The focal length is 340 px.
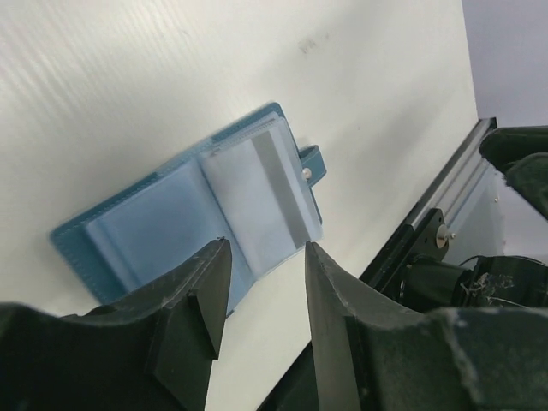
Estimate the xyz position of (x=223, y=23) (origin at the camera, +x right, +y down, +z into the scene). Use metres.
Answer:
(-0.032, -0.111, 0.198)

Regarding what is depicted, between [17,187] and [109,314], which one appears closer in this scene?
[109,314]

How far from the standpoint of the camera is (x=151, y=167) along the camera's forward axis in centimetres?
18.1

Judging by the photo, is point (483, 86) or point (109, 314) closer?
point (109, 314)

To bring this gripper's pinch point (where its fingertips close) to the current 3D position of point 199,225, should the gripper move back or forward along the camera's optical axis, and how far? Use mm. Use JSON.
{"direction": "forward", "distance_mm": 39}

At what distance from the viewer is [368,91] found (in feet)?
0.978

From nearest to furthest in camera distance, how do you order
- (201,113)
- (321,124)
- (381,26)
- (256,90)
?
(201,113)
(256,90)
(321,124)
(381,26)

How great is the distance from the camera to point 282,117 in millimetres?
217

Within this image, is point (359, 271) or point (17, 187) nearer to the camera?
point (17, 187)

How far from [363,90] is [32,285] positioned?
0.895 feet

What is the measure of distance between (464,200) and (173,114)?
42.5 centimetres

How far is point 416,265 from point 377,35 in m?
0.229

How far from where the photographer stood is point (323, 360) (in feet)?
0.272

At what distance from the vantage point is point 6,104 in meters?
0.139

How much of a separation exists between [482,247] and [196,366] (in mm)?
575

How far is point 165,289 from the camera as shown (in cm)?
8.7

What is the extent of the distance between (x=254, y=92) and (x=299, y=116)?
0.140 ft

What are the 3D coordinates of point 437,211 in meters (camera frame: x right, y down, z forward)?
(0.191, 0.003, 0.397)

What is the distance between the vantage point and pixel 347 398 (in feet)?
0.215

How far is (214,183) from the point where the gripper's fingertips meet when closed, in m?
0.063

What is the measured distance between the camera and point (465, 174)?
0.458 meters

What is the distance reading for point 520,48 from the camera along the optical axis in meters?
0.419

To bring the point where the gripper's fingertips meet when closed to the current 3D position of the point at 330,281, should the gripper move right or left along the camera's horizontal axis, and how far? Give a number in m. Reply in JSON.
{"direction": "right", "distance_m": 0.019}

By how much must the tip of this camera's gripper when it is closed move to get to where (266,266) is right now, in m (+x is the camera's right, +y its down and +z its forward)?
(-0.003, 0.023, 0.079)

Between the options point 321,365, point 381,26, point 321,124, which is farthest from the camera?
point 381,26

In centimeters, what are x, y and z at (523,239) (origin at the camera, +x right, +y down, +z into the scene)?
(43.5, 5.4, 58.6)

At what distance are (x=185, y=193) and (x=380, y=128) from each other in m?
0.211
